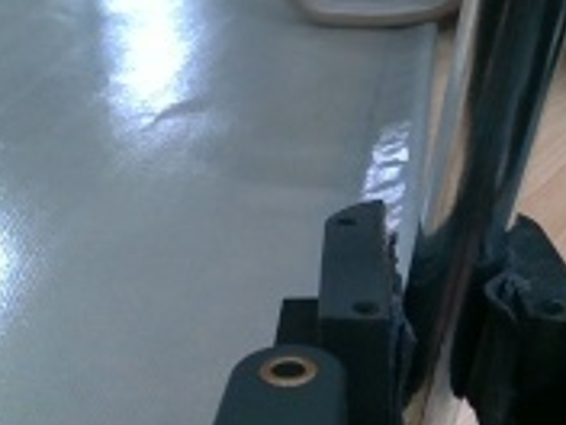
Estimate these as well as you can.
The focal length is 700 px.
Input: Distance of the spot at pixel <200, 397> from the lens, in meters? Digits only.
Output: 0.176
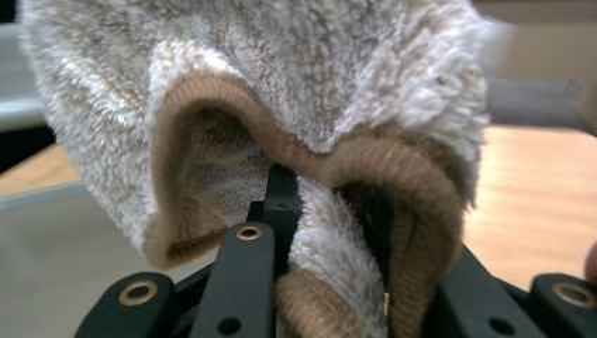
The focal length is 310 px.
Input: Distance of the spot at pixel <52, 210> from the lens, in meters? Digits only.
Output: 0.377
